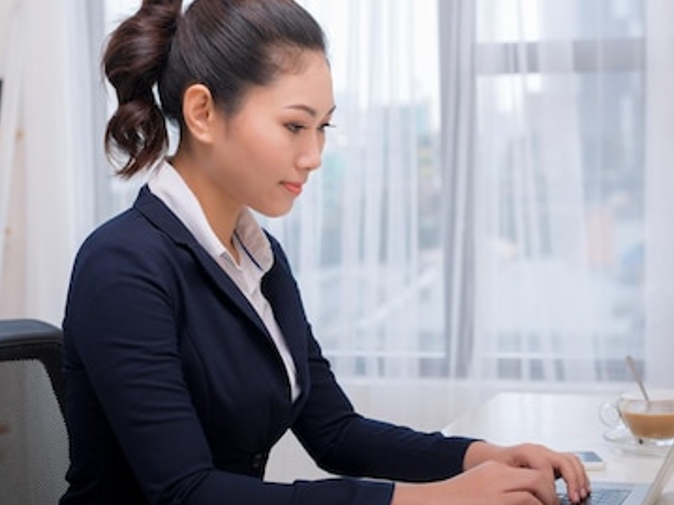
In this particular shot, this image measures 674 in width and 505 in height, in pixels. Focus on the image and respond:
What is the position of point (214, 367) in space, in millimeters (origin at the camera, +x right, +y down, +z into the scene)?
(-136, 128, 1484)

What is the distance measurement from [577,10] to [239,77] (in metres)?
1.73

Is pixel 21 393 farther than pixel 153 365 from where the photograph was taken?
Yes

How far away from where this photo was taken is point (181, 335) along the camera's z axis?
1470 mm

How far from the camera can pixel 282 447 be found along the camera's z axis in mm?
3350

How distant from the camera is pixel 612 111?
3104 mm

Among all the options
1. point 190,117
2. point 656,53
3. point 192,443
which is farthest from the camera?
point 656,53

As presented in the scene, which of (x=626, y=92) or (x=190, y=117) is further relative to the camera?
(x=626, y=92)

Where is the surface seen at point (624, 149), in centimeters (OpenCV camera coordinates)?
(68, -24, 310)

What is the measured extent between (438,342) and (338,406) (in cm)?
153

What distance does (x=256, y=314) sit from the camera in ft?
5.05

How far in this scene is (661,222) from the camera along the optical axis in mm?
3030

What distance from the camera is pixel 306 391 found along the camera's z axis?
1.64 m

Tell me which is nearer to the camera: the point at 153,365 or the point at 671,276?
the point at 153,365

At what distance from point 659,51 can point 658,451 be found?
150 cm

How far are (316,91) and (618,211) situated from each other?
169cm

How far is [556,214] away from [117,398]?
1.92m

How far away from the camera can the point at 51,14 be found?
342 centimetres

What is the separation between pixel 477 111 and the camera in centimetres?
316

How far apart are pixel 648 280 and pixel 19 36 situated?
5.70 ft

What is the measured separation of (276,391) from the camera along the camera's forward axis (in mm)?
1549

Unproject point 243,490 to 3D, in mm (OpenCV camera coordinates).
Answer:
(-92, 235, 1311)

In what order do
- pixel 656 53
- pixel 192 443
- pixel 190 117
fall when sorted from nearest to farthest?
1. pixel 192 443
2. pixel 190 117
3. pixel 656 53
